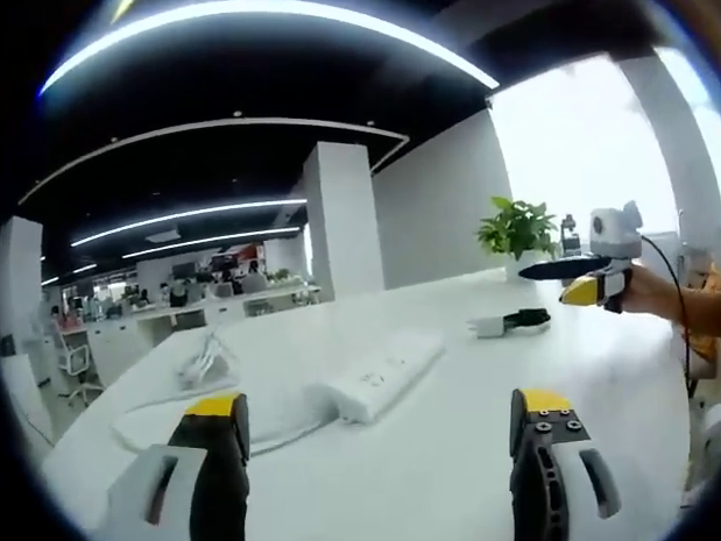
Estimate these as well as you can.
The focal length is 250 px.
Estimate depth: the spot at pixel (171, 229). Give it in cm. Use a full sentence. The spot at pixel (171, 229) has a depth from the camera of 395.2 centimeters.
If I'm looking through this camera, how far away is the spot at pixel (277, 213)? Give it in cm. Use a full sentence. The depth of the spot at pixel (277, 213) is 493.5 centimeters.
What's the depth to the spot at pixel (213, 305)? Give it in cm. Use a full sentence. The range from the camera to the spot at pixel (213, 305) is 196.2 centimeters.
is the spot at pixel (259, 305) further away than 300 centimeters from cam no
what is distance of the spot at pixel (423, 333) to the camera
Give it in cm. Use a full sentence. The estimated depth of the spot at pixel (423, 333) from the camera is 46.4 centimeters.
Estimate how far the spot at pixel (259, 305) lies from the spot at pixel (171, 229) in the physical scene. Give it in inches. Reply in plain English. Straight-line distance, the spot at pixel (171, 229) to the spot at pixel (259, 305): 132.0 inches.
